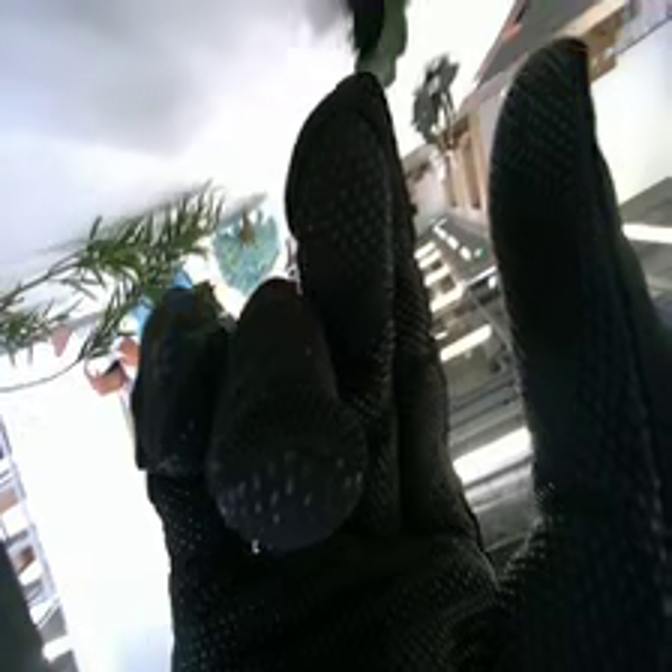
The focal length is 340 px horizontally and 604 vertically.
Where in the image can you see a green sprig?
(136, 271)

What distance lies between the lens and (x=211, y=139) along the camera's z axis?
11.9cm

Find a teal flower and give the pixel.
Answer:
(250, 253)

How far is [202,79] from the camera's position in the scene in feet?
0.296

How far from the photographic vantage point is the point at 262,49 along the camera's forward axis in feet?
0.308

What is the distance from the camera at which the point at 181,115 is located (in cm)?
9.8
